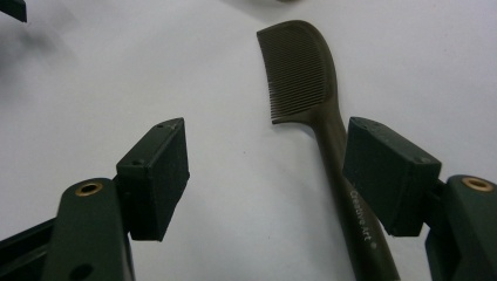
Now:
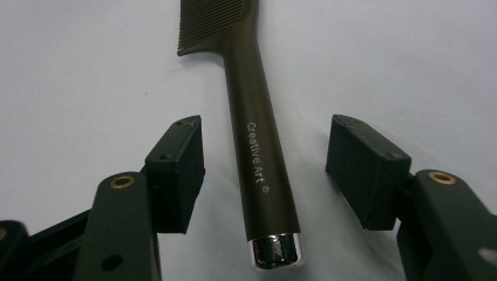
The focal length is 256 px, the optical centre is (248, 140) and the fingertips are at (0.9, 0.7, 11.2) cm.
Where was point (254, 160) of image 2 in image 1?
[360, 221]
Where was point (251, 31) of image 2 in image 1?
[335, 109]
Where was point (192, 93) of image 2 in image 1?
[283, 154]
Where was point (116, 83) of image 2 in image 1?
[216, 141]
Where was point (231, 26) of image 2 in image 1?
[319, 104]
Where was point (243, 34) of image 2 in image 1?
[330, 112]
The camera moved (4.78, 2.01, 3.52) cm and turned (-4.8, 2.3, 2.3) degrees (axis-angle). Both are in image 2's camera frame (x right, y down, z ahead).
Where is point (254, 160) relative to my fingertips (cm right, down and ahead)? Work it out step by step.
Match in image 1: (360, 221)
Lens distortion: small
Corrected for the turn = (360, 221) rotated by (4.8, -2.3, -2.3) degrees = (348, 193)
Shift in x = 348 - 254 = 94 px
Pixels from centre = 348 - 248 = 100 px
Depth = (focal length * move right - pixels from centre * move ahead) / shift = (256 * 4.78 - 100 * 3.52) / 94 = (1223.68 - 352) / 94 = 871.68 / 94 = 9.3 cm
Right of the camera = (x - centre x) * depth / focal length = (254 - 248) * 9.3 / 256 = 0.2 cm
Down from the camera = (y - centre y) * depth / focal length = (160 - 140) * 9.3 / 256 = 0.7 cm
From the fingertips = (right, down, depth) - fingertips = (0.2, 0.7, 9.3) - (0.9, 0.7, 11.2) = (-0.7, 0.0, -1.9) cm
Between the fingers? yes
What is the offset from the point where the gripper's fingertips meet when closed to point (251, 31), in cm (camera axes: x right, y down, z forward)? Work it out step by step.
Match in image 1: (335, 109)
Lens distortion: small
Corrected for the turn = (335, 109) rotated by (4.8, -2.3, -2.3) degrees = (323, 84)
Shift in x = 323 - 251 = 72 px
Pixels from centre = 323 - 248 = 75 px
Depth = (focal length * move right - pixels from centre * move ahead) / shift = (256 * 4.78 - 75 * 3.52) / 72 = (1223.68 - 264) / 72 = 959.68 / 72 = 13.3 cm
Right of the camera = (x - centre x) * depth / focal length = (251 - 248) * 13.3 / 256 = 0.2 cm
Down from the camera = (y - centre y) * depth / focal length = (31 - 140) * 13.3 / 256 = -5.7 cm
From the fingertips = (right, down, depth) - fingertips = (0.2, -5.7, 13.3) - (0.9, 0.7, 11.2) = (-0.7, -6.4, 2.1) cm
Between the fingers? no
